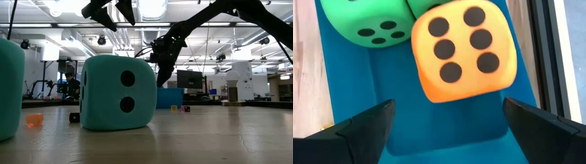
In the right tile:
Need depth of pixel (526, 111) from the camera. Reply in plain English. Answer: Estimated at 0.083 meters.
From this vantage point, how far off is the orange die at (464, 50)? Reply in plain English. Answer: Close to 0.115 meters.
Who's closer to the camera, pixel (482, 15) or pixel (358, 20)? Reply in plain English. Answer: Pretty sure it's pixel (482, 15).
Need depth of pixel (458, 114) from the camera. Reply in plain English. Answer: Approximately 0.192 meters.
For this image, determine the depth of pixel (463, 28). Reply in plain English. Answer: It's about 0.117 meters away.
